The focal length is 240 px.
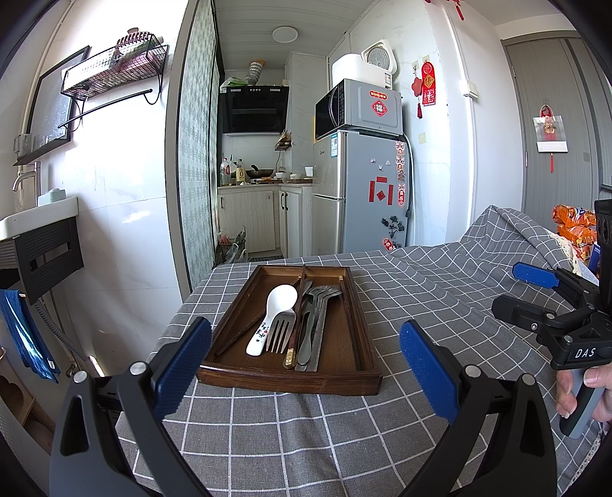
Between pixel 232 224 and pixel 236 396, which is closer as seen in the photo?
pixel 236 396

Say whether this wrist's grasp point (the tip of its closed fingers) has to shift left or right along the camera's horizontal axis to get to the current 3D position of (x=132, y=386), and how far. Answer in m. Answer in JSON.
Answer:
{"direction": "left", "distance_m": 0.056}

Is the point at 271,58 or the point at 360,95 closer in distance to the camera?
the point at 360,95

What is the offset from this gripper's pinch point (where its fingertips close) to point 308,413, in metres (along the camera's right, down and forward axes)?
(0.004, 0.102, 0.037)

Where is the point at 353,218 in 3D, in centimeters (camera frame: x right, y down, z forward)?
(22.1, -15.5, 101.7)

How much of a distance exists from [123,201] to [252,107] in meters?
2.115

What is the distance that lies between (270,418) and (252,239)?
212.3cm

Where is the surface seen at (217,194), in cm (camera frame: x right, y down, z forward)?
(-79.1, -54.5, 202.2)

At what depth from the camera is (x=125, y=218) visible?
1.897 ft

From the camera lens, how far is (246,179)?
2.169 metres

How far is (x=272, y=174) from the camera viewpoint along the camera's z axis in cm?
245.7

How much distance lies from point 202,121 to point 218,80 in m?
0.997

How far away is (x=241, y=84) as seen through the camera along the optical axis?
6.167 ft

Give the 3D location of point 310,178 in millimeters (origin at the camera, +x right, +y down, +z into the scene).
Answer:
(40, -468, 1420)

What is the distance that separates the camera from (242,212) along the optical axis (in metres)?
2.120

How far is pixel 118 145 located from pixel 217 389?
74.8cm

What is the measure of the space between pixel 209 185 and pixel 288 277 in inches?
60.64

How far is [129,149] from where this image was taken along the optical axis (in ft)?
1.701

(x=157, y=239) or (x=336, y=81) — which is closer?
(x=157, y=239)

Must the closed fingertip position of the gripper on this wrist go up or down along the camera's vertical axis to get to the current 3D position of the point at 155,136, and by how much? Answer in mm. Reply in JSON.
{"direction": "up", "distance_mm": 381}

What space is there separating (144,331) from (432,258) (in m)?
0.971

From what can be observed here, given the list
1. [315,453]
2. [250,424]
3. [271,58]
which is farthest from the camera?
[271,58]

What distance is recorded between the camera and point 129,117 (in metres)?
0.483

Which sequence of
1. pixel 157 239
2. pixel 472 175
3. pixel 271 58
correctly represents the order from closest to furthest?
pixel 157 239 < pixel 472 175 < pixel 271 58

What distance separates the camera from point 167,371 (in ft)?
0.211

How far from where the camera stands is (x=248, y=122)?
2265 mm

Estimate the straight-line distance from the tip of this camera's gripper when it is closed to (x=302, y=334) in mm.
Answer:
135
